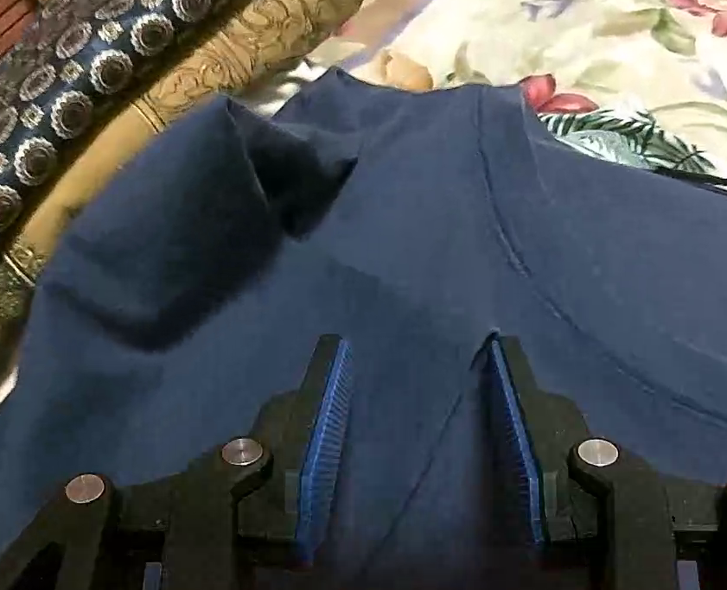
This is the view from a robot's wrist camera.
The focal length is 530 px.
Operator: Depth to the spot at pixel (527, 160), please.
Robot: It's about 173 millimeters away.
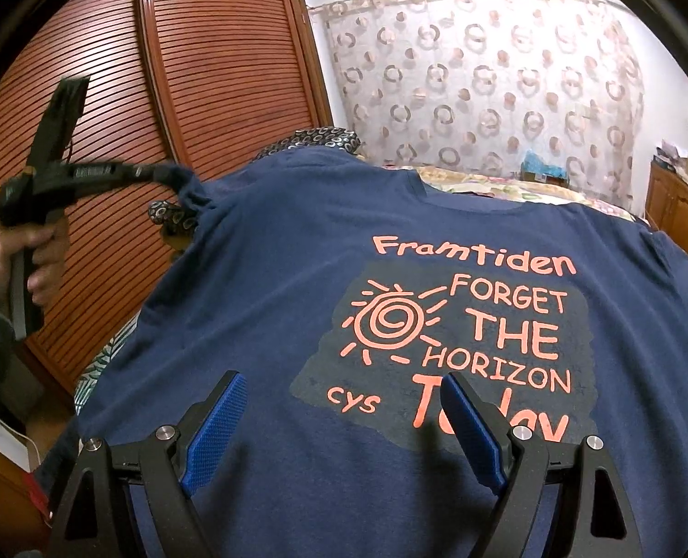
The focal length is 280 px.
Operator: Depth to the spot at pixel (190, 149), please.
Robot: It's about 771 millimeters away.
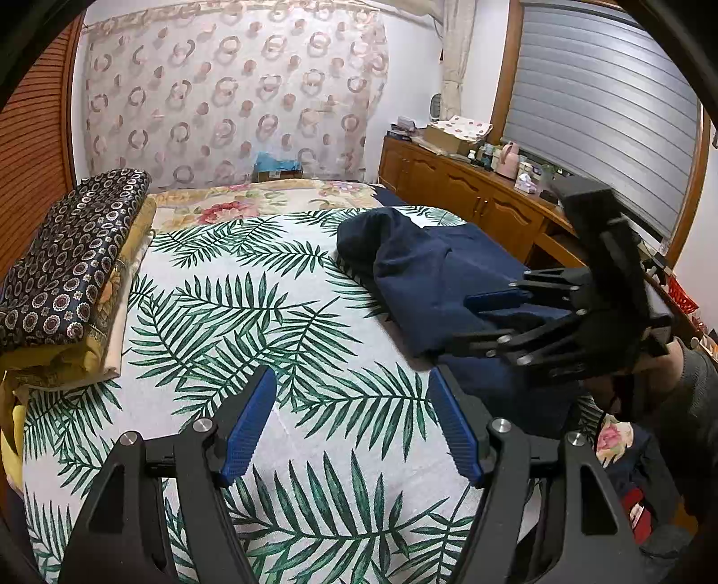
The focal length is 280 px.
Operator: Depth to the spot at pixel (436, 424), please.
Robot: It's about 175 millimeters away.
